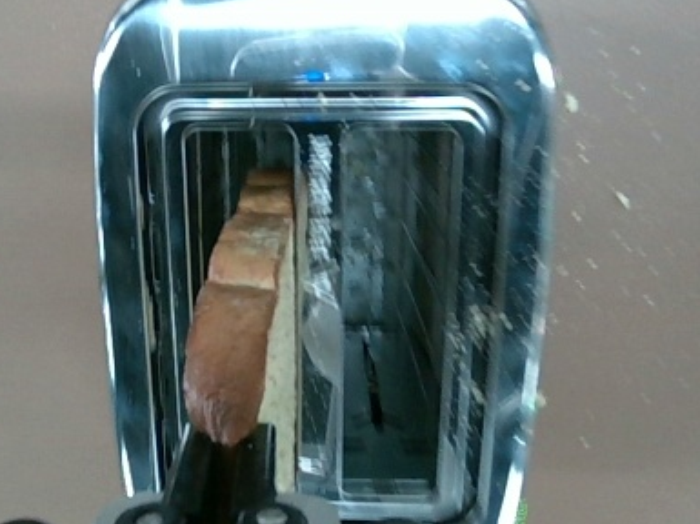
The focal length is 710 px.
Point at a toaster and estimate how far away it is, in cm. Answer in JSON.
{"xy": [377, 70], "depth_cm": 21.4}
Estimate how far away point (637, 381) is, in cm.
42.9
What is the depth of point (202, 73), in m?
0.217
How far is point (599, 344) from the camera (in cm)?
42.5
